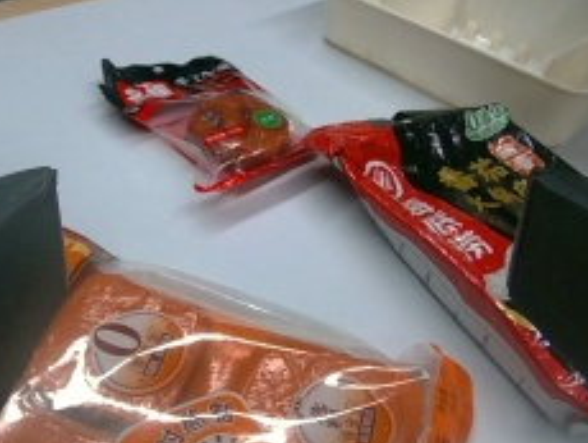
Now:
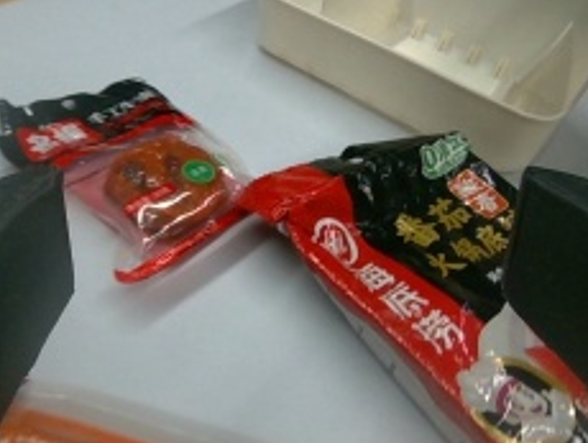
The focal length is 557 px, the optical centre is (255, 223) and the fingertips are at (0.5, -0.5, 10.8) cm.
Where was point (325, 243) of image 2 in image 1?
[374, 179]
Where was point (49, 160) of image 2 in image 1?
[142, 106]
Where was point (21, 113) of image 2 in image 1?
[120, 73]
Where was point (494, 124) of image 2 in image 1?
[535, 98]
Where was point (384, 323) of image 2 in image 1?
[424, 237]
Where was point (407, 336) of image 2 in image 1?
[444, 247]
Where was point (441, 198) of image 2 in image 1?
[481, 157]
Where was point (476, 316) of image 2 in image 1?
[505, 237]
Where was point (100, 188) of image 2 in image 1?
[184, 126]
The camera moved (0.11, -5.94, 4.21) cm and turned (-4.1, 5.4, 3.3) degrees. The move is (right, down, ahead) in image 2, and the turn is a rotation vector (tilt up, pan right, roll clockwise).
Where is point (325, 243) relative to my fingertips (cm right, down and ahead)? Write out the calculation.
In image 1: (374, 179)
Lens distortion: small
Corrected for the turn = (374, 179) rotated by (4.1, -5.4, -3.3) degrees = (317, 134)
Disparity in y = 134 - 243 = -109 px
Pixels from centre = 134 - 223 = -89 px
Depth = (focal length × move down - pixels from centre × move ahead) / disparity = (557 × (-5.94) - (-89) × 4.21) / (-109) = (-3308.58 - (-374.69)) / (-109) = -2933.89 / (-109) = 26.9 cm
Right of the camera = (x - centre x) × depth / focal length = (325 - 255) × 26.9 / 557 = 3.4 cm
Down from the camera = (y - centre y) × depth / focal length = (243 - 223) × 26.9 / 557 = 1.0 cm
From the fingertips = (right, down, depth) - fingertips = (3.4, 1.0, 26.9) - (0.5, -0.5, 10.8) = (2.9, 1.5, 16.1) cm
Would the fingertips close on that exact spot? no
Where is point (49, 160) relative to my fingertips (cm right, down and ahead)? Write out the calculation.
In image 1: (142, 106)
Lens distortion: small
Corrected for the turn = (142, 106) rotated by (4.1, -5.4, -3.3) degrees = (75, 69)
Disparity in y = 69 - 160 = -91 px
Pixels from centre = 69 - 223 = -154 px
Depth = (focal length × move down - pixels from centre × move ahead) / disparity = (557 × (-5.94) - (-154) × 4.21) / (-91) = (-3308.58 - (-648.34)) / (-91) = -2660.24 / (-91) = 29.2 cm
Right of the camera = (x - centre x) × depth / focal length = (49 - 255) × 29.2 / 557 = -10.8 cm
Down from the camera = (y - centre y) × depth / focal length = (160 - 223) × 29.2 / 557 = -3.3 cm
From the fingertips = (right, down, depth) - fingertips = (-10.8, -3.3, 29.2) - (0.5, -0.5, 10.8) = (-11.3, -2.8, 18.4) cm
Would the fingertips close on that exact spot? no
